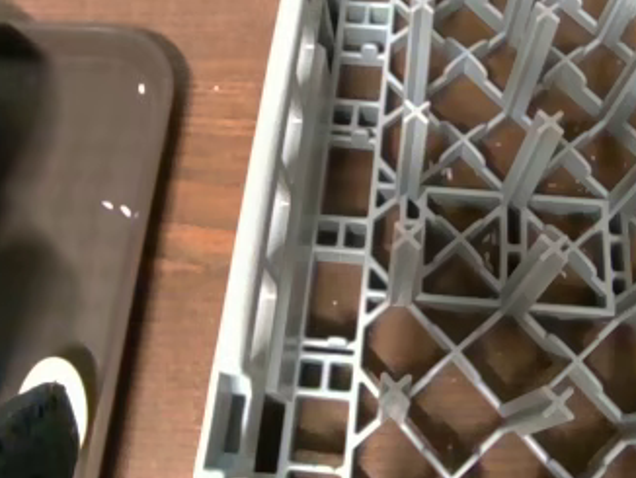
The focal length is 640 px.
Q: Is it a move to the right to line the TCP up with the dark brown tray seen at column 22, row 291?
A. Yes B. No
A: B.
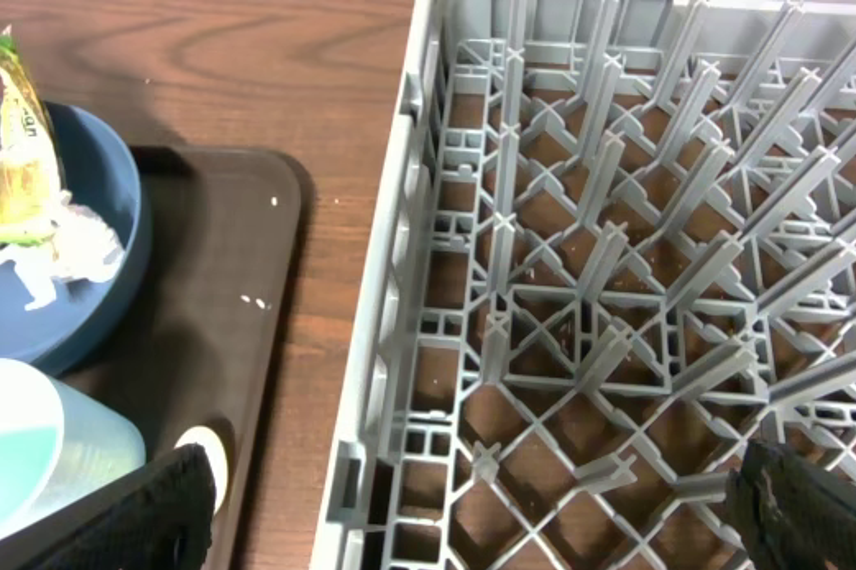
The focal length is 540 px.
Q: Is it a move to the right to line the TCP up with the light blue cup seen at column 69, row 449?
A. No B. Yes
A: A.
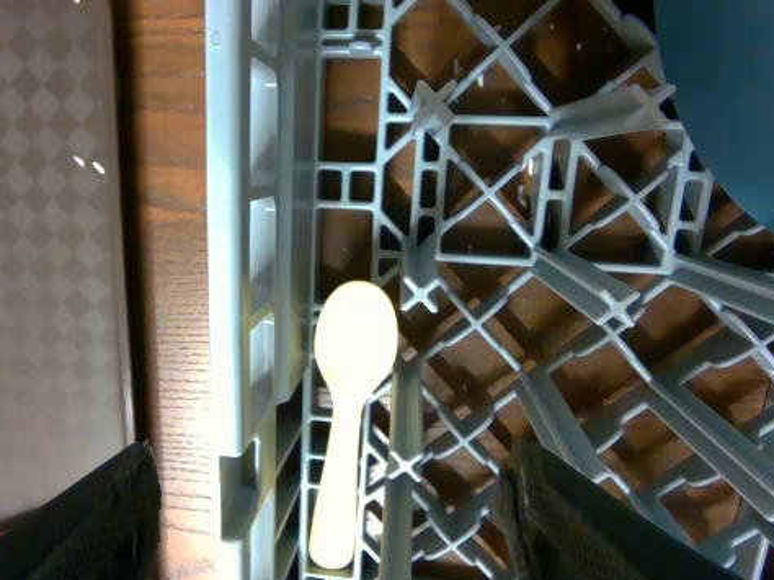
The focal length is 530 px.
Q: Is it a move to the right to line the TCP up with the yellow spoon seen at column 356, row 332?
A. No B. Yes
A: B.
